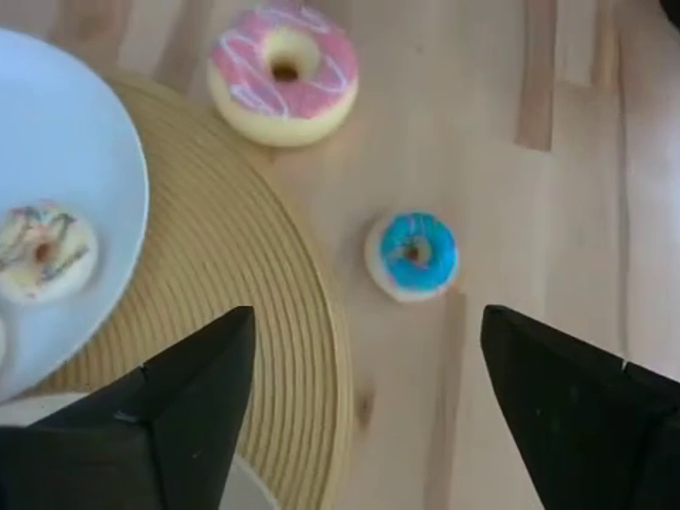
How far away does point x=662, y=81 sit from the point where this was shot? 30.3 cm
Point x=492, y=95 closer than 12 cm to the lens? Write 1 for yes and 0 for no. 0
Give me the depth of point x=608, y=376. 7.0 cm
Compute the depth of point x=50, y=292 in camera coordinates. 20.8 cm
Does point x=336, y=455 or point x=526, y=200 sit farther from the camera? point x=526, y=200
